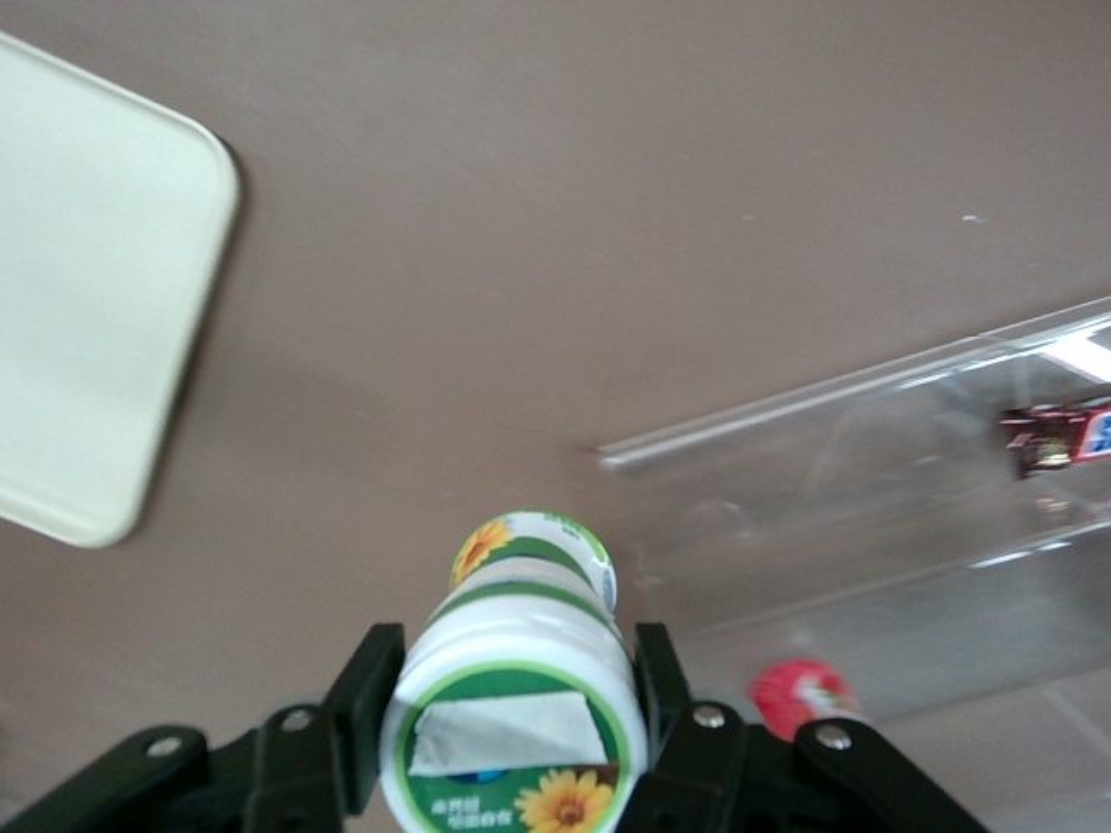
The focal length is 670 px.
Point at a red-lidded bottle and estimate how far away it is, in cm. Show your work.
Position in the image: (802, 693)
Opposite edges: (759, 711), (846, 682)
Apparent size = √((846 − 759)² + (711 − 682)²) = 92 px
Real size ≈ 4.6 cm
Distance = focal length × real size / apparent size = 670 × 4.6 / 92 = 33.5 cm
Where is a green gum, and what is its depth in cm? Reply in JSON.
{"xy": [516, 679], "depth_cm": 12.5}
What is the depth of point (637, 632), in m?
0.139
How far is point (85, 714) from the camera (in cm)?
44.8
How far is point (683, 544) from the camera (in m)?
0.414
